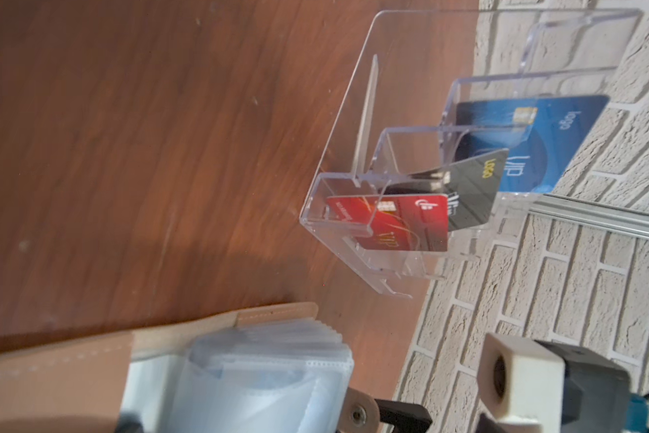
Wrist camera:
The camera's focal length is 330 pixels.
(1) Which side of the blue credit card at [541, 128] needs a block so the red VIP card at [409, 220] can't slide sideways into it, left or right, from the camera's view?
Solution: left
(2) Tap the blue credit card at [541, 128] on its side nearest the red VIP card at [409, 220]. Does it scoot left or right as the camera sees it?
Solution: right
